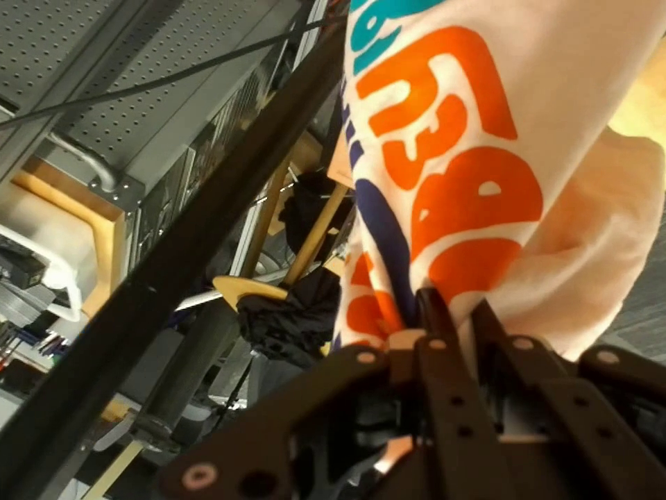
What depth does the camera see the spot at pixel column 440, row 141 at?
16.9cm
What depth does the camera see the spot at pixel column 479, row 399 at?
9.7cm
What depth does the camera see the spot at pixel column 592, row 426 at?
8.8cm
What depth does the camera see the spot at pixel column 501, row 86 at?
16.1cm
What depth does the camera see the spot at pixel column 497, row 290 at?
16.1cm
What depth does the camera see the spot at pixel column 250, row 101 at?
157.2cm
Tell me if the spot at pixel column 514, row 176 is nearer to the camera than 30cm.
yes
